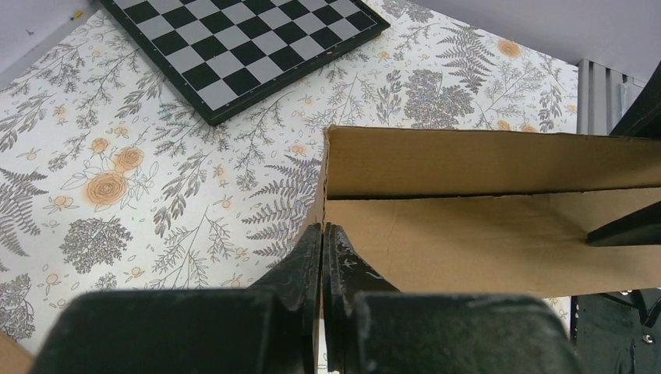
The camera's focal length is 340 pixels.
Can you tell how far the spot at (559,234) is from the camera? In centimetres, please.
19.4 centimetres from the camera.
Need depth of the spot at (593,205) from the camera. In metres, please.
0.201 metres or so.
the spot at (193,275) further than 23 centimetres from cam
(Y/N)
Y.
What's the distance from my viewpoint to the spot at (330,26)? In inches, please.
Depth: 19.2 inches.
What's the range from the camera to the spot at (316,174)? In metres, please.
Its depth is about 0.399 metres.
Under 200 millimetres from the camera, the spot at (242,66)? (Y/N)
N.
